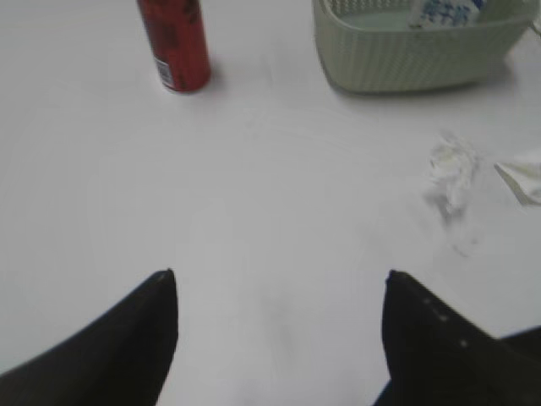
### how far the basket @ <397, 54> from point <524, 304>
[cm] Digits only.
24.9

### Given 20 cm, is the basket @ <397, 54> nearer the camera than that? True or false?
False.

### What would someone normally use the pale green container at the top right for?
Holding or storing small items

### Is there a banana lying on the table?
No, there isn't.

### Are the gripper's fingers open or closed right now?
The gripper is open, with a wide gap between its two dark fingers.

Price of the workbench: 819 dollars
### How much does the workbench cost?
The workbench costs 819 dollars.

